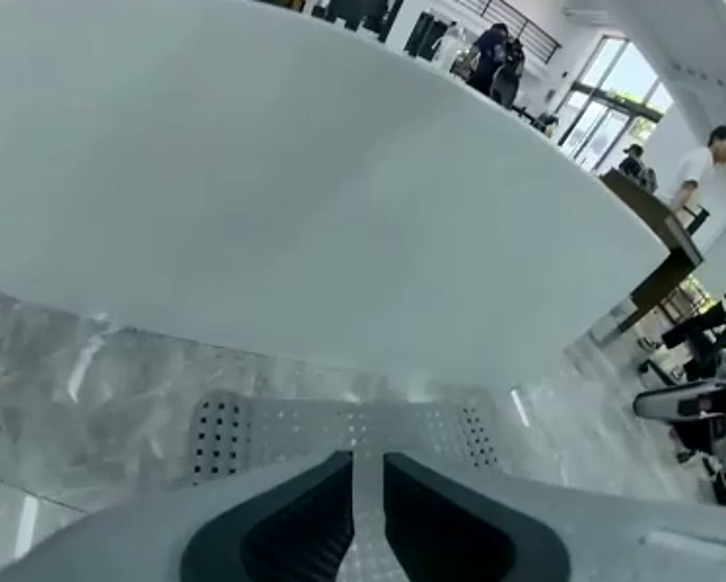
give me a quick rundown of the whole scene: Two dark gripper fingers point at a large, empty-looking pale surface, with a grey perforated panel and a shiny marbled floor below it. Behind it is a bright room with white walls, tall windows and a railing. A few people are around, including one in a white top on the right next to a brown piece of furniture.
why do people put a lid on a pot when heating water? It traps heat and steam, so the water boils faster.
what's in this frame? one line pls A wrist-camera view of a bright indoor space, with black gripper fingers in front of a large pale surface and people in the background.
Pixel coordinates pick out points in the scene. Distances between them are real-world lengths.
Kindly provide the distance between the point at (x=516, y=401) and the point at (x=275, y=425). 68.9 centimetres.
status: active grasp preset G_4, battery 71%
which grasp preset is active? Preset G_4
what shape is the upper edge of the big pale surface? It's a smooth curve.
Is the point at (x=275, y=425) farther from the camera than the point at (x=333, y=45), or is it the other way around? The point at (x=275, y=425).
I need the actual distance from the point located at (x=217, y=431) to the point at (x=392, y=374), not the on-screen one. 40.3 centimetres.
